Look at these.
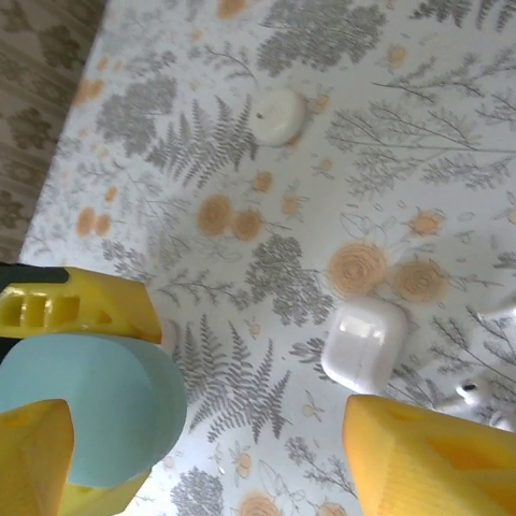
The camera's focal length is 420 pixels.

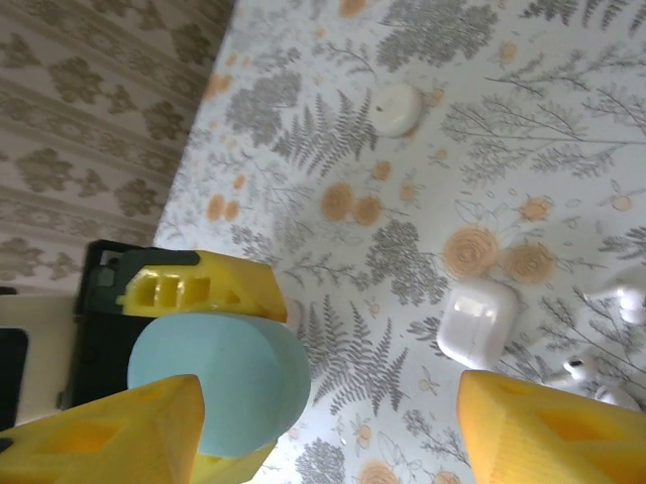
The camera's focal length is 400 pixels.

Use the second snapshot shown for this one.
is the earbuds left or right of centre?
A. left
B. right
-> B.
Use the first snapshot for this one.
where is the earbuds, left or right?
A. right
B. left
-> A.
